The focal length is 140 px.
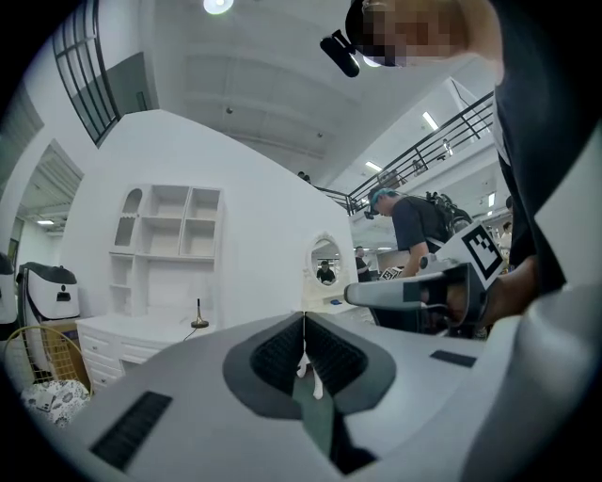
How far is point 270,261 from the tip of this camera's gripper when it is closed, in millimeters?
1343

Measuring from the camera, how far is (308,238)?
1677 mm

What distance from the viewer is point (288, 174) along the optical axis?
6.030ft

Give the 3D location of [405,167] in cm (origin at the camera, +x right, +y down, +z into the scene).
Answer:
(298.2, -209.6, 324.1)

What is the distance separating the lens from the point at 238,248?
4.265 feet

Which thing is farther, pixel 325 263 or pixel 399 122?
pixel 399 122

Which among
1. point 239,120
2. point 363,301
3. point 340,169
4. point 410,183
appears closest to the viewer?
point 363,301

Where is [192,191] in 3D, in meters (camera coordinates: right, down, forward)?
(-0.967, -0.428, 1.026)

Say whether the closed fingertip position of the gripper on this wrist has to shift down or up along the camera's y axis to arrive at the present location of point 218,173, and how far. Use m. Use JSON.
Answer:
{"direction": "up", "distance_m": 0.821}

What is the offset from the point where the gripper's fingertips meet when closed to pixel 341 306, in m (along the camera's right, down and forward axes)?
(0.394, 0.616, 1.203)

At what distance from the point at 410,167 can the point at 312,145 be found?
3483 millimetres

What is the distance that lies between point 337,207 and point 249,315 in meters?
1.801

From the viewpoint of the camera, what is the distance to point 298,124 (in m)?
3.962

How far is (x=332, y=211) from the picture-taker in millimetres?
1997

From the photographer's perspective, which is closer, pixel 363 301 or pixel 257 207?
pixel 363 301

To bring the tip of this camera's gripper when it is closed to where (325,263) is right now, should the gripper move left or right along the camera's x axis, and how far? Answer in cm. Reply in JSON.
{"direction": "right", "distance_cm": 28.6}

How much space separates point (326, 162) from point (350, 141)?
4.183 ft

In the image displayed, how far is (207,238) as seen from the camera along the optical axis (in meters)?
1.188

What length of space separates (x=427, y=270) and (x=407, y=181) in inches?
172.73

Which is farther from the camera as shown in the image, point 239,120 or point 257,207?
point 239,120

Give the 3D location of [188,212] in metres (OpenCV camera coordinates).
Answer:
(-0.960, -0.235, 0.995)

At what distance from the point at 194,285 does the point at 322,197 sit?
1.826 m

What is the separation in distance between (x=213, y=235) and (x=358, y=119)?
17.062 feet

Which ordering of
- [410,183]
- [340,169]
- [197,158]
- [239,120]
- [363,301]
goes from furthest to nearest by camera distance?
[340,169]
[239,120]
[410,183]
[197,158]
[363,301]

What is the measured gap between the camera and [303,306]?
1.383 metres

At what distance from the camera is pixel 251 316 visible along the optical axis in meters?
1.164

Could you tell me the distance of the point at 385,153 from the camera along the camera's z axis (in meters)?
3.995
